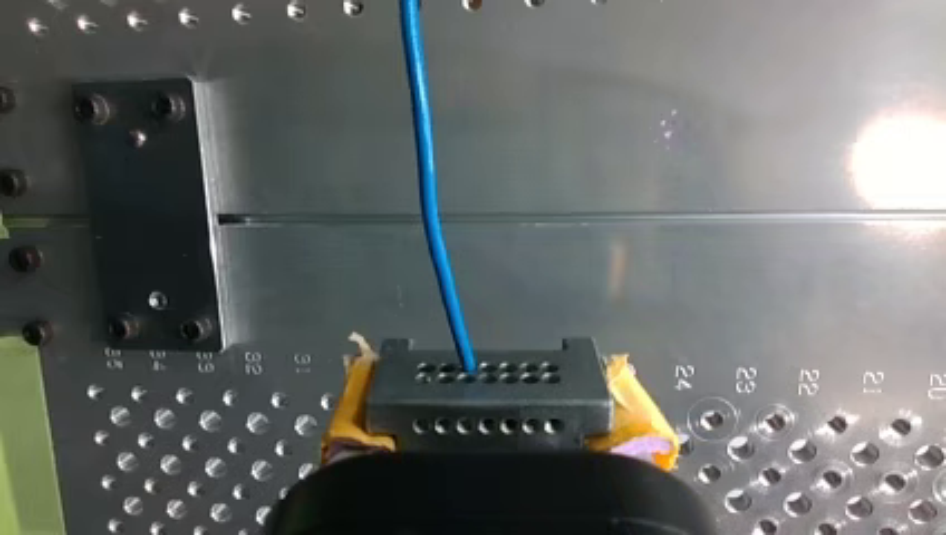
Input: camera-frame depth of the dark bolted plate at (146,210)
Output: 24.8 cm
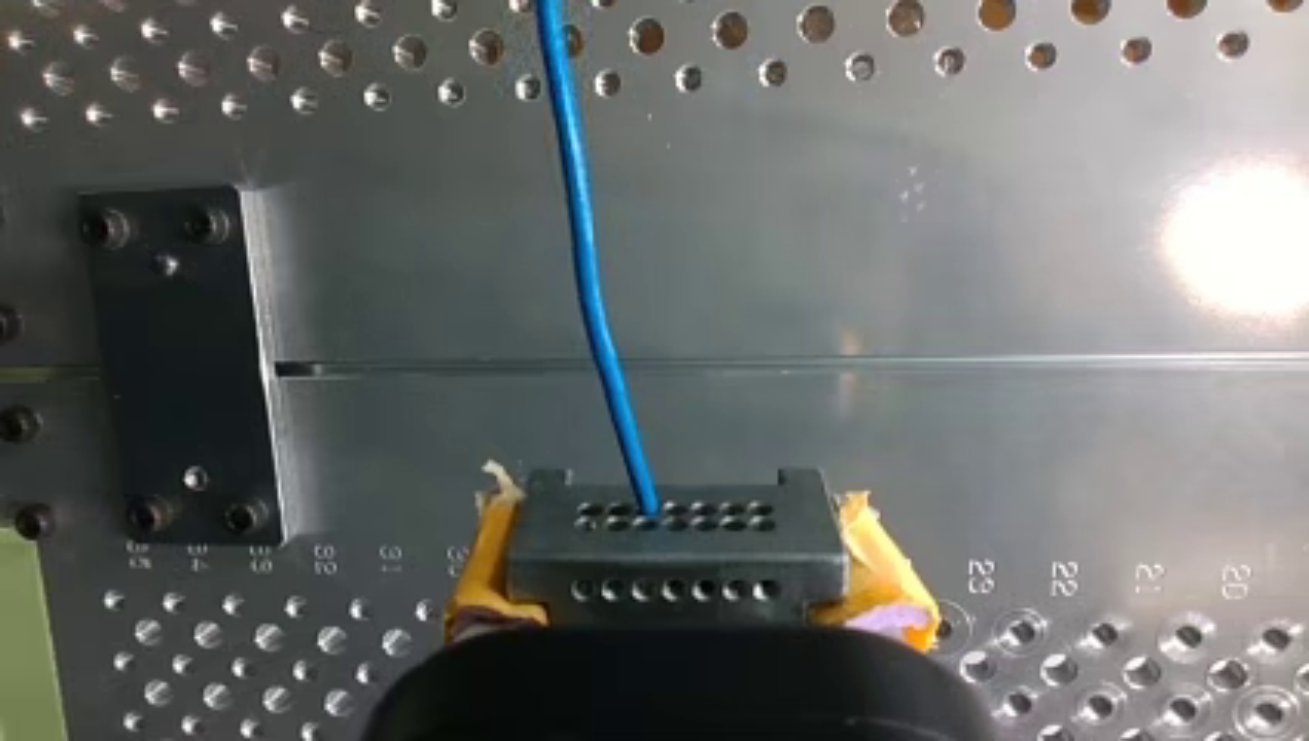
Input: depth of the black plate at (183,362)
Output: 25.7 cm
